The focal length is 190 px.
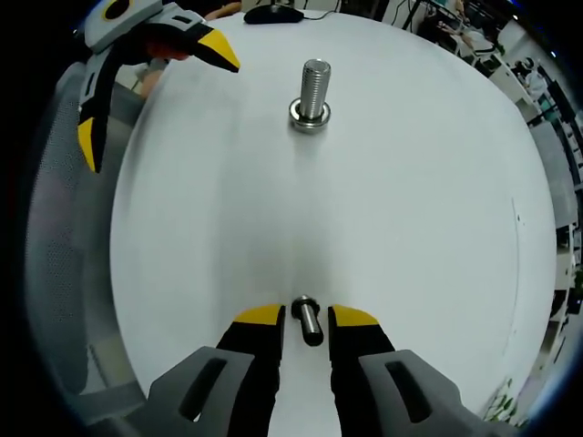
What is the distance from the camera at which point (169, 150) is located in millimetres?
153

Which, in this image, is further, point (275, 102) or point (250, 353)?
point (275, 102)

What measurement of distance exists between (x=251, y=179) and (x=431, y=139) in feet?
0.653

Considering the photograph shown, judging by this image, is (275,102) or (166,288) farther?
(275,102)

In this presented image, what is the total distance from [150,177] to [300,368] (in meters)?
0.224

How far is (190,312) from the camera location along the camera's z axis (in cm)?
13.0

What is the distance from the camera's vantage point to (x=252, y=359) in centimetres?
5.9

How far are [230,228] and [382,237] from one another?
0.120 metres

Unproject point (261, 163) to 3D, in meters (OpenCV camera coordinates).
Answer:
(-0.030, -0.049, 0.153)

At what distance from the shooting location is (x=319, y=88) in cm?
11.0

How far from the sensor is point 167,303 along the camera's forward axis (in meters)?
0.130

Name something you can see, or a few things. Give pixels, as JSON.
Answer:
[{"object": "small bolt", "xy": [308, 323]}]

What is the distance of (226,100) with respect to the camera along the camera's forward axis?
16.4 cm

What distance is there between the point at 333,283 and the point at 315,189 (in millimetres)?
74

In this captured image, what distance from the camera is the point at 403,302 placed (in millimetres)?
138

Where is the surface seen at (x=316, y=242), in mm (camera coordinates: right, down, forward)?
(14, 15, 144)

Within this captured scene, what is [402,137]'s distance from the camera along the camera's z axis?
164 mm

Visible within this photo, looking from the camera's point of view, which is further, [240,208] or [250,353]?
[240,208]
